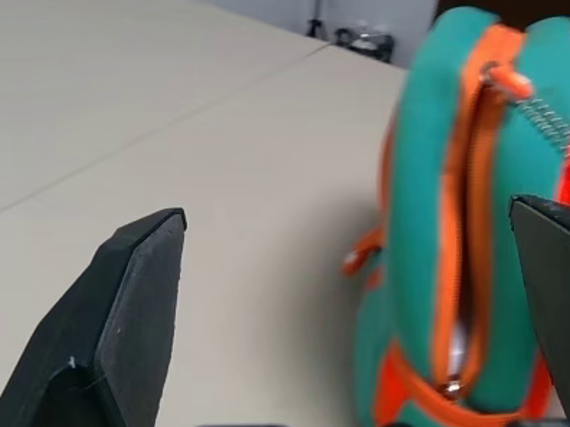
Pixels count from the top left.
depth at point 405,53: 263 cm
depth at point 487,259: 25 cm
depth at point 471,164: 25 cm
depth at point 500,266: 25 cm
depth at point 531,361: 25 cm
